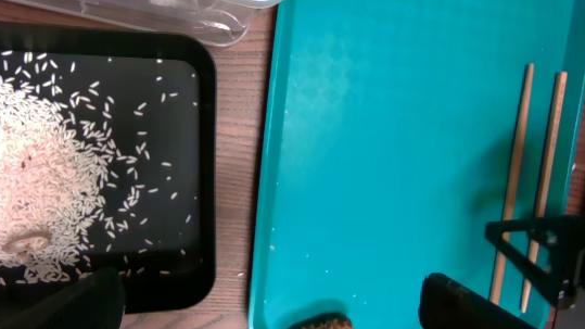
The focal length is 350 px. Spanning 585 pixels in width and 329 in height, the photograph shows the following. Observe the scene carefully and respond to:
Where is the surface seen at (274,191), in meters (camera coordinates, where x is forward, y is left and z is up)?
(0.287, 0.015, -0.022)

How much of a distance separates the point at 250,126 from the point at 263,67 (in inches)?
1.86

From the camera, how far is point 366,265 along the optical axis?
31.9 centimetres

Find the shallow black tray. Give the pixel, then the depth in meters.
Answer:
(205, 236), 0.270 meters

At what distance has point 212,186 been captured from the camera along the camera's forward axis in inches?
10.02

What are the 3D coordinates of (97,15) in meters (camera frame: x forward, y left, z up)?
(0.237, 0.137, 0.104)

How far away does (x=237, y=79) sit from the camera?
0.895 ft

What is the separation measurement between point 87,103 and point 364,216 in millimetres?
237

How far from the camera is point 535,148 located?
357 millimetres

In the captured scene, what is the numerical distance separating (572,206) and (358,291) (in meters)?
0.25

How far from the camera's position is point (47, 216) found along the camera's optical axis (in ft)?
0.79

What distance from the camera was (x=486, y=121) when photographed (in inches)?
13.31

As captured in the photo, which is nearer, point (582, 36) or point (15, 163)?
point (15, 163)

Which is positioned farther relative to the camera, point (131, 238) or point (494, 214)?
point (494, 214)

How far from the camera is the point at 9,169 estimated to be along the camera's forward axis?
230 mm

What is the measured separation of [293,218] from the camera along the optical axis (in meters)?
0.29

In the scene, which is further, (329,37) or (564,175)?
(564,175)

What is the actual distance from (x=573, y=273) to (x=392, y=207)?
129 mm
